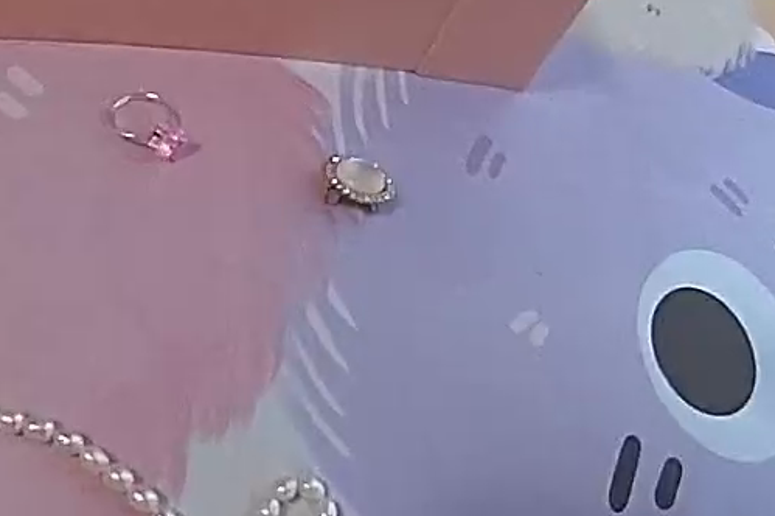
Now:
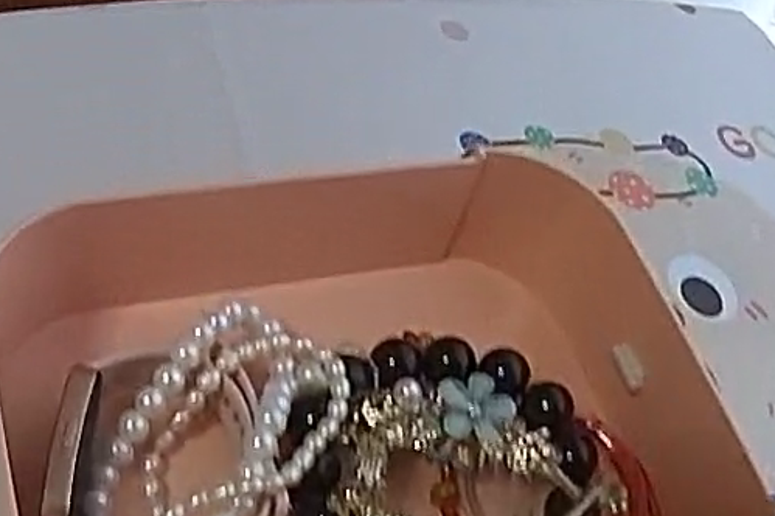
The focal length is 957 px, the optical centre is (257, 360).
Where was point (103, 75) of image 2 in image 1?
out of view
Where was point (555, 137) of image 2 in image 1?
out of view
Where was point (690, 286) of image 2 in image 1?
out of view
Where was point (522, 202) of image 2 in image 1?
out of view
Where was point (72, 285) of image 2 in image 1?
out of view
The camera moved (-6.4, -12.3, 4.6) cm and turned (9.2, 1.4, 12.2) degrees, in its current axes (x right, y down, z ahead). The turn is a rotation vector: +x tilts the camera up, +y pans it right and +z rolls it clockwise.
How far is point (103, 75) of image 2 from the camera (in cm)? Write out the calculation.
Match in image 1: out of view, so can't triangulate
Estimated depth ≈ 33.3 cm
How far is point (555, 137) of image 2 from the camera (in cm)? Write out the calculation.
Match in image 1: out of view, so can't triangulate
Estimated depth ≈ 35.5 cm
